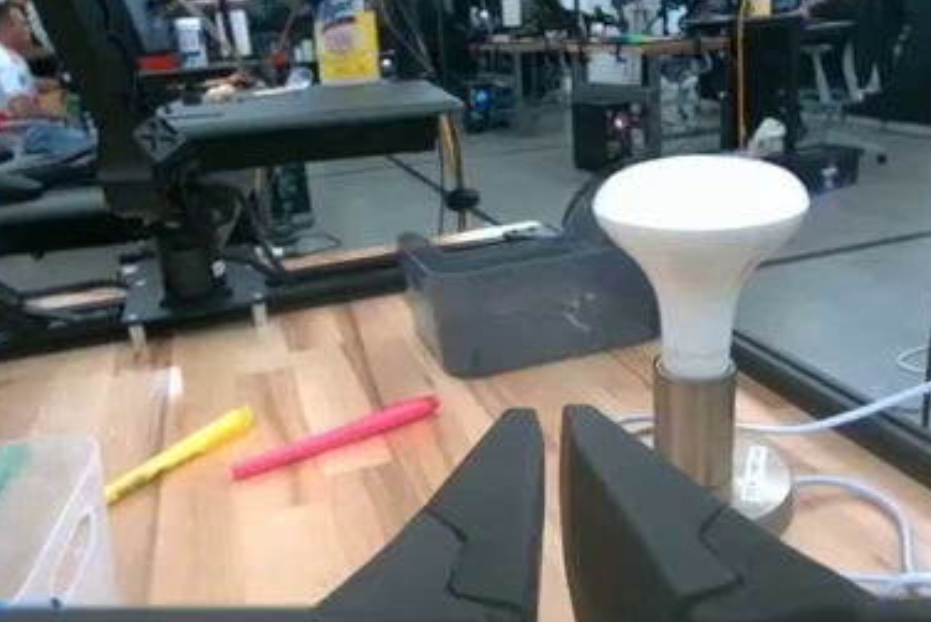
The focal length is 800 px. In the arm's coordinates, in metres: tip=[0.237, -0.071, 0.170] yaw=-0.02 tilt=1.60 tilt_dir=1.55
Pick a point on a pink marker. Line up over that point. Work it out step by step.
Pink marker: at (414, 410)
Where the gripper would land: below the picture
Gap right in the picture: about -0.063 m
Gap up in the picture: about 0.378 m
Picture right, in the arm's axes = (cos(yaw), sin(yaw)) = (cos(-0.02), sin(-0.02)) = (1.000, -0.020)
Picture up, in the arm's axes = (-sin(yaw), cos(yaw)) = (0.020, 1.000)
Move = gap right * picture right + gap up * picture up = -0.063 * (1.000, -0.020) + 0.378 * (0.020, 1.000) = (-0.055, 0.379) m
Target = tip + move = (0.237, -0.071) + (-0.055, 0.379) = (0.182, 0.308) m
Length of the move = sqrt((-0.055)^2 + 0.379^2) = 0.383 m
Lined up to begin with (within 0.02 m)? 0.383 >= 0.02, so no
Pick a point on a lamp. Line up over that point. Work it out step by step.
Lamp: at (699, 211)
Where the gripper would land: below the picture
Gap right in the picture: about 0.081 m
Gap up in the picture: about 0.232 m
Picture right, in the arm's axes = (cos(yaw), sin(yaw)) = (cos(-0.02), sin(-0.02)) = (1.000, -0.020)
Picture up, in the arm's axes = (-sin(yaw), cos(yaw)) = (0.020, 1.000)
Move = gap right * picture right + gap up * picture up = 0.081 * (1.000, -0.020) + 0.232 * (0.020, 1.000) = (0.086, 0.230) m
Target = tip + move = (0.237, -0.071) + (0.086, 0.230) = (0.323, 0.159) m
Length of the move = sqrt(0.086^2 + 0.230^2) = 0.246 m
Lined up to begin with (within 0.02 m)? 0.246 >= 0.02, so no
